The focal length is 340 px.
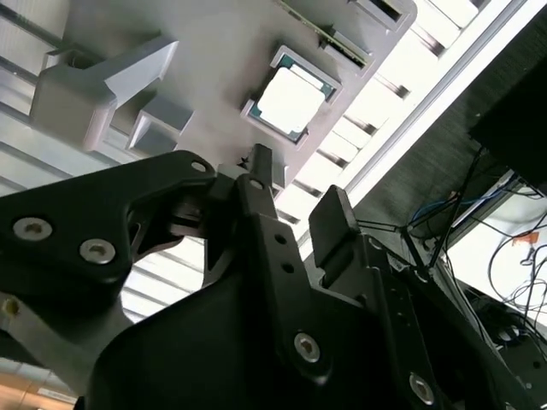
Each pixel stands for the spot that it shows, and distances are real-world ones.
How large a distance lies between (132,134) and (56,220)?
0.677 feet

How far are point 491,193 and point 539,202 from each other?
0.31 m

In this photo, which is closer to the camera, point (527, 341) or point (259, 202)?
point (259, 202)

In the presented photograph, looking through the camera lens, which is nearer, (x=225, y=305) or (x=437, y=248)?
(x=225, y=305)

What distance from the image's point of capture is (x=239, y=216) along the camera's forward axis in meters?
0.10

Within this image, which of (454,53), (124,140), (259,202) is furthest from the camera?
(124,140)

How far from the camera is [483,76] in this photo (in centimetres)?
106.0

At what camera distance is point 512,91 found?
3.522 feet

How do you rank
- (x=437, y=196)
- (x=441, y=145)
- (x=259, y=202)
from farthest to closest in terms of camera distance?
(x=437, y=196)
(x=441, y=145)
(x=259, y=202)

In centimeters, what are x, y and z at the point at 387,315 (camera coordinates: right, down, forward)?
(2.8, 2.7, 8.1)

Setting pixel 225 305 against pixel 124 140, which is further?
pixel 124 140

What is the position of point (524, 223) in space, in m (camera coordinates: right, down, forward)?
(0.912, 0.072, 1.212)

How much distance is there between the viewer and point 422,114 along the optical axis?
0.957 ft

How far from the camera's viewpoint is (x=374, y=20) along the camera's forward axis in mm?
246

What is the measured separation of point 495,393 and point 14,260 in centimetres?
10.5

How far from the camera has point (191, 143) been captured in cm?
30.4

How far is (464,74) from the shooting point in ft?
0.89

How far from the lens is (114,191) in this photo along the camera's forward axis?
0.08 m

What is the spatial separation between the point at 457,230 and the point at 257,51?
1.22 m

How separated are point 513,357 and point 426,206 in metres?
0.97

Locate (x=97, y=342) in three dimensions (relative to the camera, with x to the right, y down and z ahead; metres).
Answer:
(-0.032, 0.025, 0.061)

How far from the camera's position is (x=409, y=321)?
8.3 cm

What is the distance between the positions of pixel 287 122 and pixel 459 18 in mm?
149
